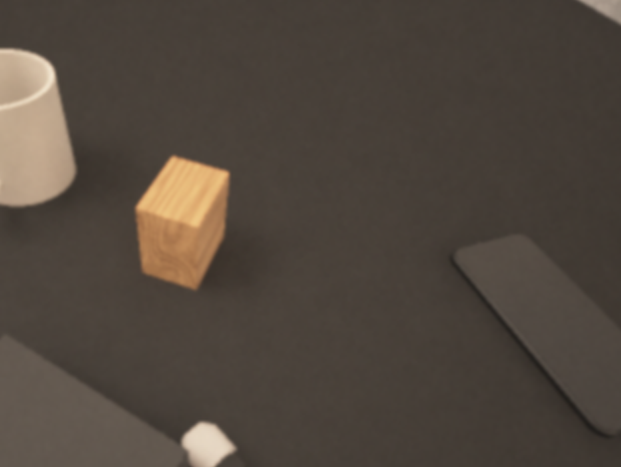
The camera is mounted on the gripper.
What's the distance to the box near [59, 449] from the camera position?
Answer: ~7.7 inches
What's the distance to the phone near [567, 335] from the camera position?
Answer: ~14.0 inches
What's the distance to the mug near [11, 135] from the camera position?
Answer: ~11.9 inches
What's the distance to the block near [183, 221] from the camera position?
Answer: ~11.0 inches
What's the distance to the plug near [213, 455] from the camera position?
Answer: ~9.0 inches
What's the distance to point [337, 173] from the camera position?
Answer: ~17.6 inches
